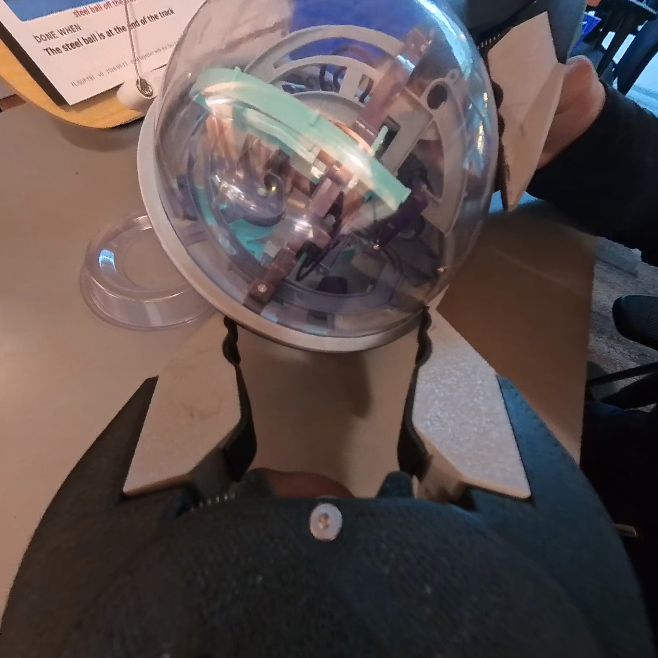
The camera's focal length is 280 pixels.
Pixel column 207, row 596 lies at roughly 4 centimetres from the camera.
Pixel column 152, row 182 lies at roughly 10 centimetres from the camera.
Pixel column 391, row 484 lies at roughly 6 centimetres from the camera.
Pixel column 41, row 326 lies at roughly 18 centimetres from the camera.
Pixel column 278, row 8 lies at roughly 9 centimetres from the camera.
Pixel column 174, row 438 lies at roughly 7 centimetres from the camera.
